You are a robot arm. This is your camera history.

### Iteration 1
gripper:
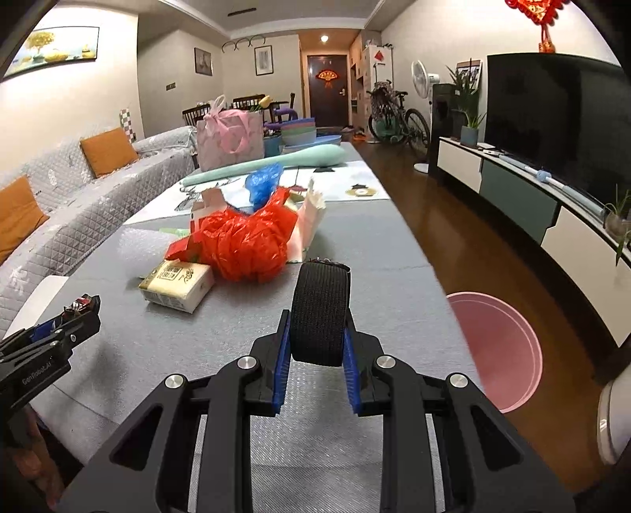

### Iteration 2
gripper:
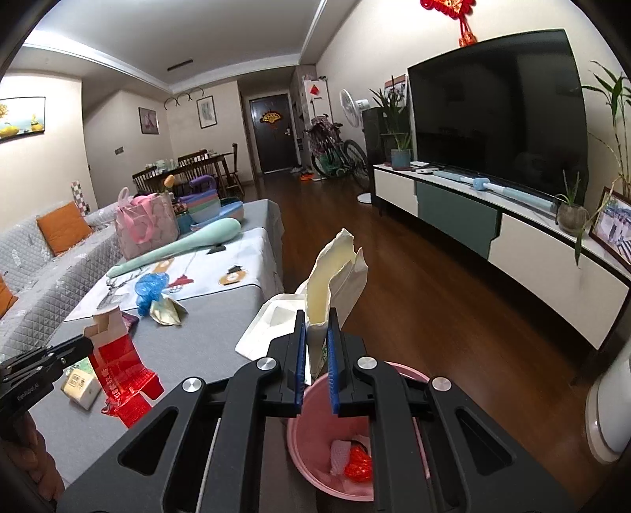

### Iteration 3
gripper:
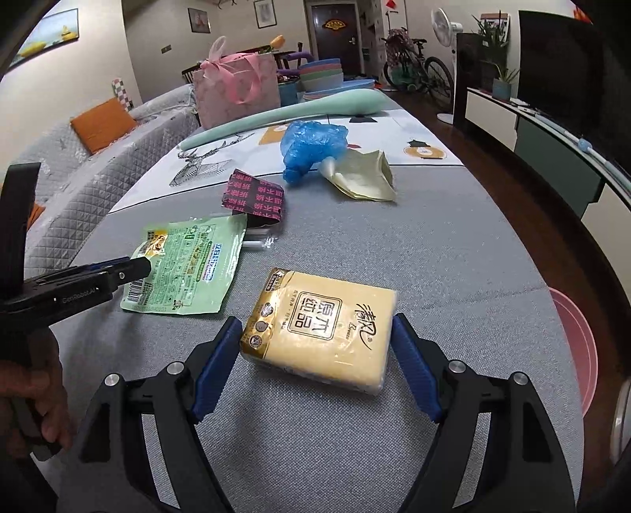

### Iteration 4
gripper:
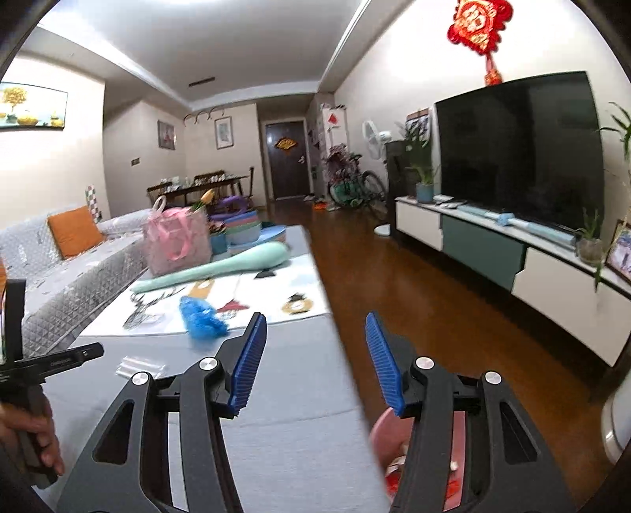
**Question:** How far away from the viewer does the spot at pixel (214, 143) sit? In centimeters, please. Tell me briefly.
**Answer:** Somewhere near 430 centimeters.

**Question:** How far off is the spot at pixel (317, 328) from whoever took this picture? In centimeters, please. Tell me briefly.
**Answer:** I'd estimate 37 centimeters.

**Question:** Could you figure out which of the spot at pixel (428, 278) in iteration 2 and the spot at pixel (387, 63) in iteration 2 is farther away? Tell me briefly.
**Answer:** It's the spot at pixel (387, 63) in iteration 2.

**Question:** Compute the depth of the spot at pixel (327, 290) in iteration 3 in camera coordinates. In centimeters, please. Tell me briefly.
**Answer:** About 12 centimeters.

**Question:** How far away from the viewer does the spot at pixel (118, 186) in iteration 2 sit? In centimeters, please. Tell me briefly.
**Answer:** 251 centimeters.

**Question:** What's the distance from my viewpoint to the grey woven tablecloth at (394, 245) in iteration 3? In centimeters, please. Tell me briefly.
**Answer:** The depth is 18 centimeters.

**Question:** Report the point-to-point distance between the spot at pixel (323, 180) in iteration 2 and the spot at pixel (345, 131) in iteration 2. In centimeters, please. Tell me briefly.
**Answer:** Roughly 119 centimeters.

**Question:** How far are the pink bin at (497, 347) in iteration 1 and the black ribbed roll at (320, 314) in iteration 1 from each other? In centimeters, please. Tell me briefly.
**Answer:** Estimated: 49 centimeters.

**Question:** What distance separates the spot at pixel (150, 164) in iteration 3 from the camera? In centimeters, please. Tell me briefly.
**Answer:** 100 centimeters.

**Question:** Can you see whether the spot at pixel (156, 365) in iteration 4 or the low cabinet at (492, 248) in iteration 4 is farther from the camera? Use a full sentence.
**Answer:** The more distant is the low cabinet at (492, 248) in iteration 4.

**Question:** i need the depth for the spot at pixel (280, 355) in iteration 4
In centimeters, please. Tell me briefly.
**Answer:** Approximately 32 centimeters.

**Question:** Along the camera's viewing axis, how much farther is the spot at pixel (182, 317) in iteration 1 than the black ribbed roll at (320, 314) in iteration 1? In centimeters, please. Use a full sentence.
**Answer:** The spot at pixel (182, 317) in iteration 1 sits 11 centimeters further back.

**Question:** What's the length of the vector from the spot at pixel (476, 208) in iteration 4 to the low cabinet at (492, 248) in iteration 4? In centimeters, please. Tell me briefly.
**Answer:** Estimated: 34 centimeters.

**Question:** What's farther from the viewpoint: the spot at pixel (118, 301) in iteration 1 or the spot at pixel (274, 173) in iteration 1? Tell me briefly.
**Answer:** The spot at pixel (274, 173) in iteration 1 sits farther back.

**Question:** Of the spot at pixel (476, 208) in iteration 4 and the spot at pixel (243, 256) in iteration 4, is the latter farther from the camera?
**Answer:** no

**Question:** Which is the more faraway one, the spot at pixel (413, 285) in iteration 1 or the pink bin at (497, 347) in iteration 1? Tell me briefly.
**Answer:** The pink bin at (497, 347) in iteration 1 is farther.

